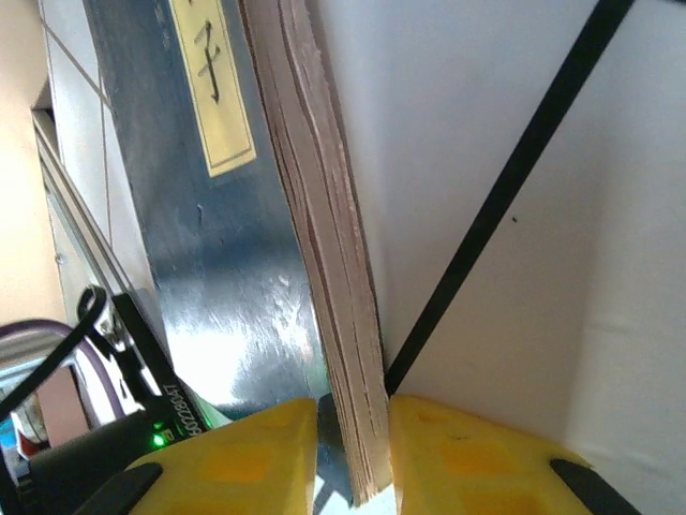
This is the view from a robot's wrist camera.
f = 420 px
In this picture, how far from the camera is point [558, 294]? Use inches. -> Maybe 2.5 inches.
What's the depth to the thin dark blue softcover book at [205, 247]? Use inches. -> Looks like 5.1 inches.
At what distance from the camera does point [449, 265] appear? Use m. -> Looks like 0.076 metres.
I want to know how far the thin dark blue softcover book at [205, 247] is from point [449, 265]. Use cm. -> It comes to 8.0 centimetres.
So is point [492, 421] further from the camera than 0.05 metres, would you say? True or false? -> True.
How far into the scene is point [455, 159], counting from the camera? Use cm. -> Estimated at 7.1 centimetres.
